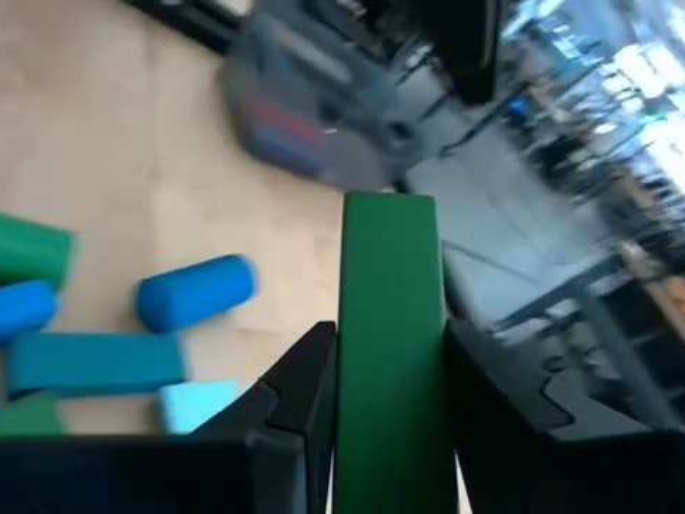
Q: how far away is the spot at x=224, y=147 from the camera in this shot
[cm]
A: Approximately 37.1 cm.
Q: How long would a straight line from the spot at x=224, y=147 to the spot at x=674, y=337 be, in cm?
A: 257.1 cm
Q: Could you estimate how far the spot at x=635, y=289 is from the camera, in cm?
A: Close to 238.4 cm.
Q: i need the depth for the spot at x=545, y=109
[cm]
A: Approximately 405.3 cm.
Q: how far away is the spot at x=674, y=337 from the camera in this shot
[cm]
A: 223.4 cm.
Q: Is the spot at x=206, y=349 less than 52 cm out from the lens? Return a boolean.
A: true
